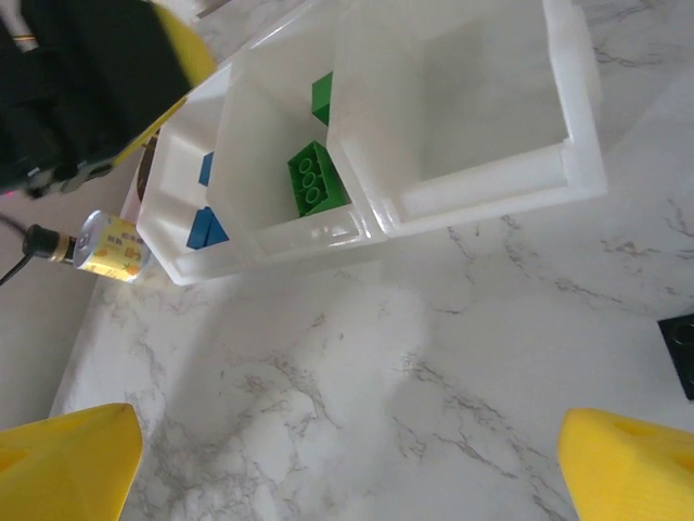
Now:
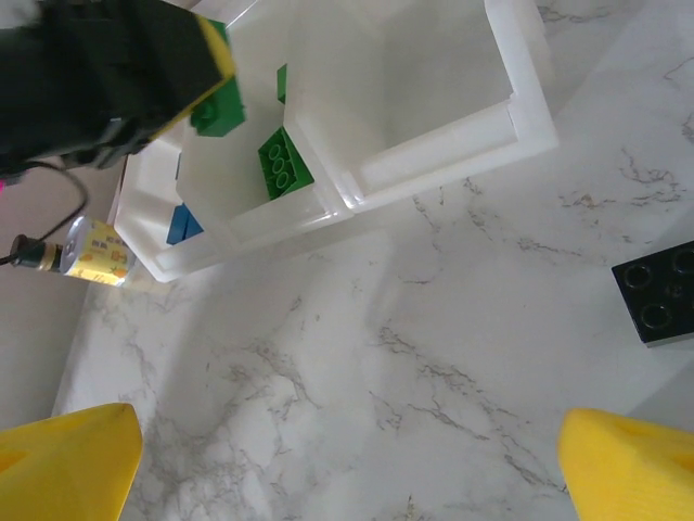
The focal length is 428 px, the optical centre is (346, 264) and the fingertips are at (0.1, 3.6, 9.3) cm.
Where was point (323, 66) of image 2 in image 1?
[369, 88]
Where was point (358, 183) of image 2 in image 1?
[397, 209]
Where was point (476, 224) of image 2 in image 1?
[513, 259]
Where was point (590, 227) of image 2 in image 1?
[632, 275]
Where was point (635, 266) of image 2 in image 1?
[684, 323]
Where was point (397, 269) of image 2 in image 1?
[427, 296]
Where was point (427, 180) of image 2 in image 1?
[469, 213]
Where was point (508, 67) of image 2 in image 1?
[565, 111]
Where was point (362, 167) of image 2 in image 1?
[403, 194]
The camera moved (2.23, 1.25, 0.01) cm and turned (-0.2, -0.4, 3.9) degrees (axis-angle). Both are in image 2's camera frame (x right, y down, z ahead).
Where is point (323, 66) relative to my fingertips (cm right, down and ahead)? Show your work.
Same point in image 1: (369, 88)
Lens distortion: small
Corrected for the turn = (369, 88) rotated by (0.2, 0.4, -3.9) degrees = (360, 85)
Parallax in x = 360 − 323 = 37 px
Pixels from centre = 360 − 346 = 14 px
Depth = (focal length × move right − pixels from centre × move ahead) ÷ parallax = (428 × 2.23 − 14 × 0.01) ÷ 37 = (954.44 − 0.14) ÷ 37 = 954.3 ÷ 37 = 25.8 cm
Right of the camera = (x − centre x) × depth ÷ focal length = (323 − 346) × 25.8 ÷ 428 = -1.4 cm
Down from the camera = (y − centre y) × depth ÷ focal length = (66 − 264) × 25.8 ÷ 428 = -11.9 cm
From the fingertips = (right, down, depth) − fingertips = (-1.4, -11.9, 25.8) − (0.1, 3.6, 9.3) = (-1.5, -15.5, 16.5) cm
If I closed now, would that point be between the fingertips? no
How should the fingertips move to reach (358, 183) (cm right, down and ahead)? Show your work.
Same point in image 1: (397, 209)
Lens distortion: small
Corrected for the turn = (397, 209) rotated by (0.2, 0.4, -3.9) degrees = (396, 204)
Parallax in x = 396 − 358 = 38 px
Pixels from centre = 396 − 346 = 50 px
Depth = (focal length × move right − pixels from centre × move ahead) ÷ parallax = (428 × 2.23 − 50 × 0.01) ÷ 38 = (954.44 − 0.5) ÷ 38 = 953.94 ÷ 38 = 25.1 cm
Right of the camera = (x − centre x) × depth ÷ focal length = (358 − 346) × 25.1 ÷ 428 = 0.7 cm
Down from the camera = (y − centre y) × depth ÷ focal length = (183 − 264) × 25.1 ÷ 428 = -4.8 cm
From the fingertips = (right, down, depth) − fingertips = (0.7, -4.8, 25.1) − (0.1, 3.6, 9.3) = (0.6, -8.4, 15.8) cm
If I closed now, would that point be between the fingertips? no
